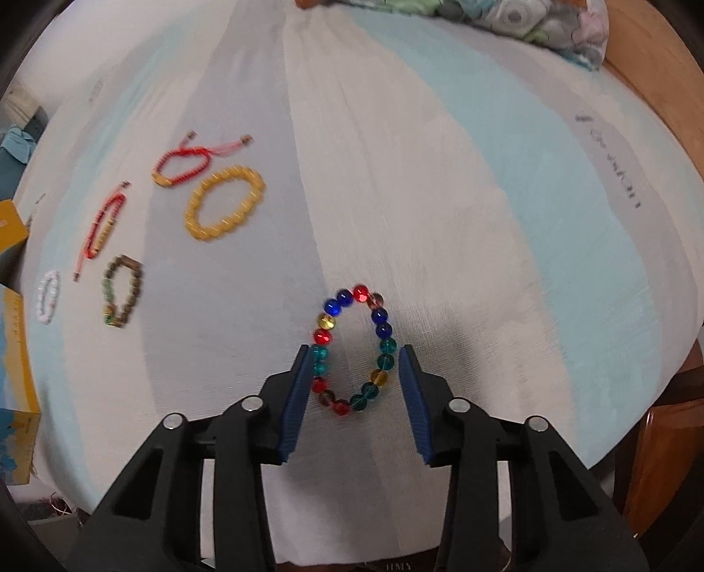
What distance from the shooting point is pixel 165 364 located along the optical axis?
0.149m

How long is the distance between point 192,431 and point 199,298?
11.8 cm

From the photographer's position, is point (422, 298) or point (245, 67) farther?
point (245, 67)

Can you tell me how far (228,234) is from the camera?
0.175 metres

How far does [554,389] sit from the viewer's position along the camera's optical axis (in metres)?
0.137

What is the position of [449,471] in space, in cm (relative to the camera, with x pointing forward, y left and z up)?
(12.9, -5.4, -11.1)

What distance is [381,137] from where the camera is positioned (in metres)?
0.198

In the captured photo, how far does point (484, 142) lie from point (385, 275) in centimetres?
15.5

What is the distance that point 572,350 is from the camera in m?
0.142

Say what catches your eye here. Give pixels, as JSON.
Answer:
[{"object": "multicoloured bead bracelet", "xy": [352, 349]}, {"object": "green-brown bracelet", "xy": [120, 290]}, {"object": "yellow bracelet", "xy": [224, 209]}]

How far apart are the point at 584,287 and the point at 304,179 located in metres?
0.228

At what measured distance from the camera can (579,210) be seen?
6.71 inches

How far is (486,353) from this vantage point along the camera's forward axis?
0.148 meters

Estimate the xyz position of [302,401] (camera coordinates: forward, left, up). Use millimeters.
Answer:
(90, 20, -41)

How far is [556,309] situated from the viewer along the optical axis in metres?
0.151

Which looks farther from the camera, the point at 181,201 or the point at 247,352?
the point at 181,201

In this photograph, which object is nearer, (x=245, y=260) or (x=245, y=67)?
(x=245, y=260)

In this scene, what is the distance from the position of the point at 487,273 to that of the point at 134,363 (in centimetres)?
26.3
